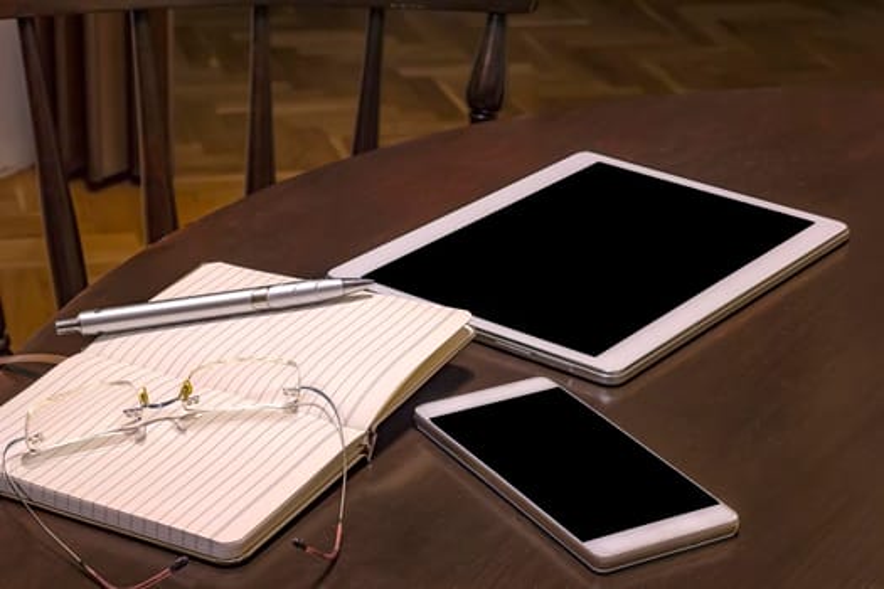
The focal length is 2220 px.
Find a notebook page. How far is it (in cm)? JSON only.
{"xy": [302, 337], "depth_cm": 97.6}
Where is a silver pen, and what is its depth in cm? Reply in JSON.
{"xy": [211, 305], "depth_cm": 99.2}
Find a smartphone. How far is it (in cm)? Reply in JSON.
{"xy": [576, 472], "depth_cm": 89.7}
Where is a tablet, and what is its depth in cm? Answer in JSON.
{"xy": [598, 263], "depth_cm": 107.1}
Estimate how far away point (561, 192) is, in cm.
114.5
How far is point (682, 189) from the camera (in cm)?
115.2
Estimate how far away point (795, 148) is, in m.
1.231
